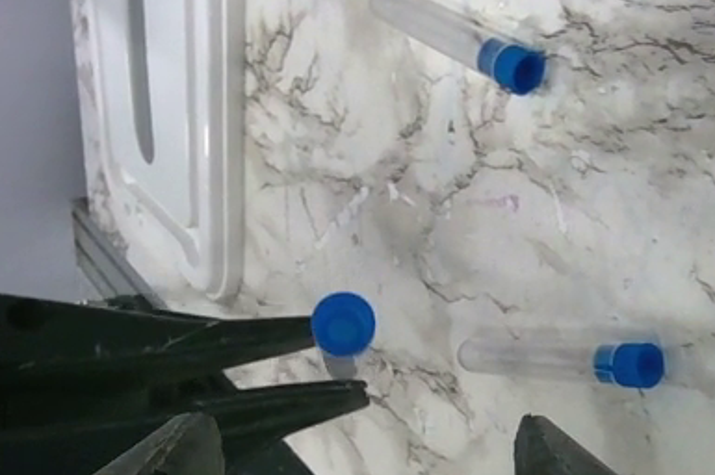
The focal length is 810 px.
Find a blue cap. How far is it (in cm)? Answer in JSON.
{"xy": [342, 312], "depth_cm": 16.2}
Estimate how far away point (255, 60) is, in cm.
39.7
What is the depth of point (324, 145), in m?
0.358
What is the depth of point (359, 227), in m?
0.347
